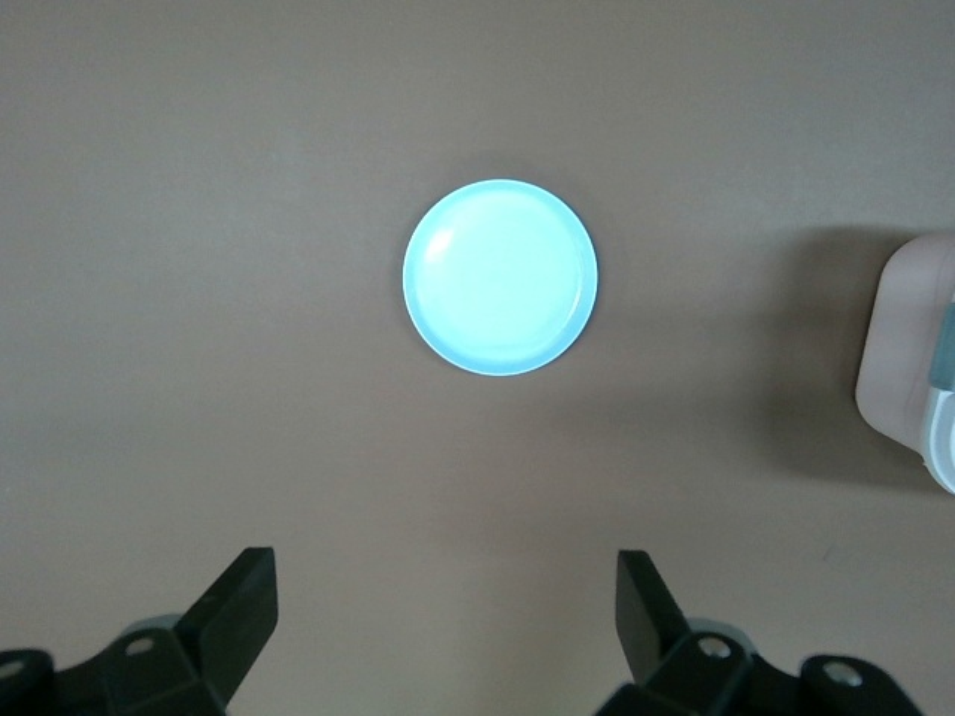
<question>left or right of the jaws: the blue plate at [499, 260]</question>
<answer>Right.</answer>
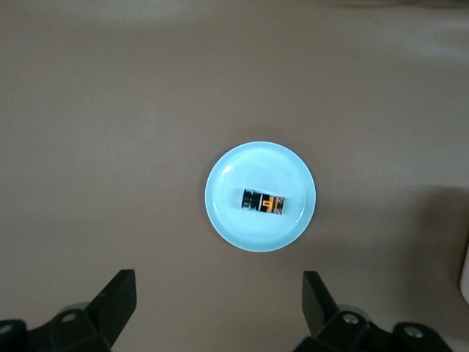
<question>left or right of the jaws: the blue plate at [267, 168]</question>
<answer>Right.</answer>
